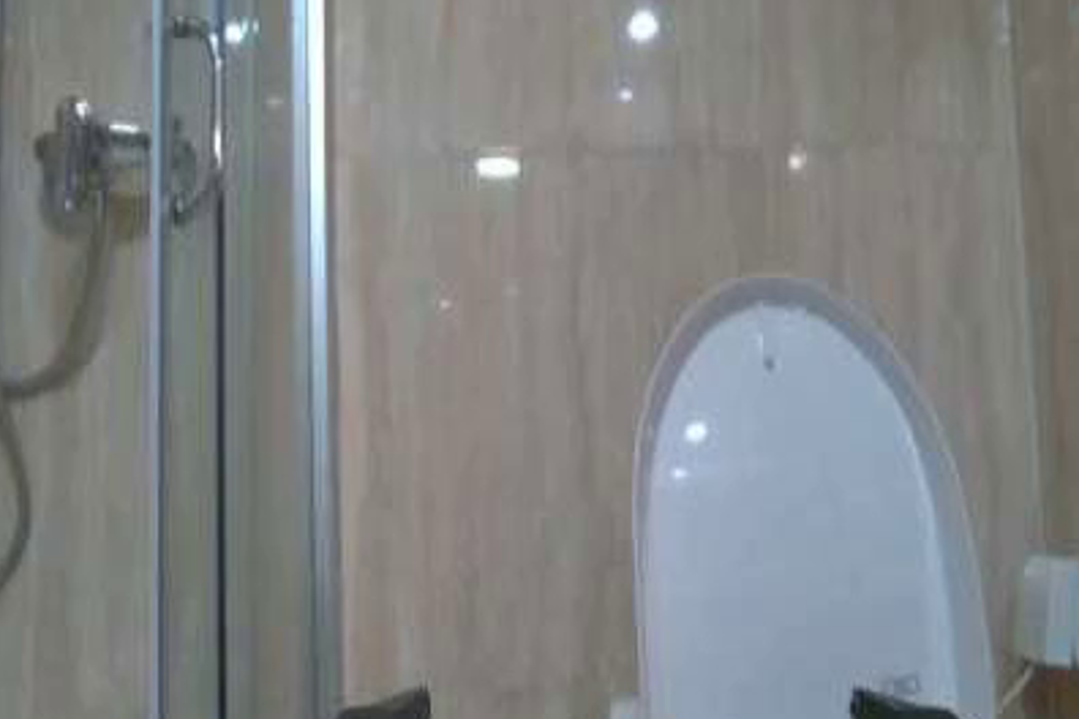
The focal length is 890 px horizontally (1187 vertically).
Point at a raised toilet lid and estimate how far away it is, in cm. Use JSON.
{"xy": [807, 518], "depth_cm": 105.0}
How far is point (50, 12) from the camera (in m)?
1.268
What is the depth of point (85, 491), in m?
1.221
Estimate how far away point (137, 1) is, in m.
1.284
